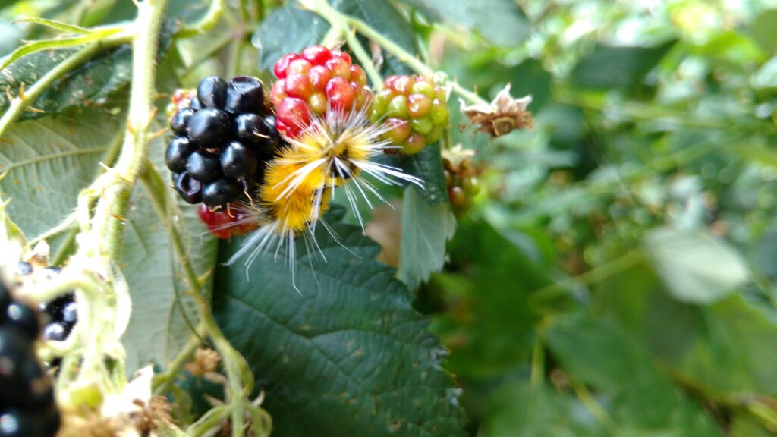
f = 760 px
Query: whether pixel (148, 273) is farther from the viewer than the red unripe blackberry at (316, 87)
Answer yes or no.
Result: Yes.
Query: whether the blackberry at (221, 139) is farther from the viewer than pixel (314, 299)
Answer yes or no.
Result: No.
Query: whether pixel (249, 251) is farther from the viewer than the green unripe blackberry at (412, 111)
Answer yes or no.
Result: Yes.
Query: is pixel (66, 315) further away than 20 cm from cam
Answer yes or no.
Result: No.
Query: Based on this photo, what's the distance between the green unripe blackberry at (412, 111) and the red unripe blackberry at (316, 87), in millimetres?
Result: 17
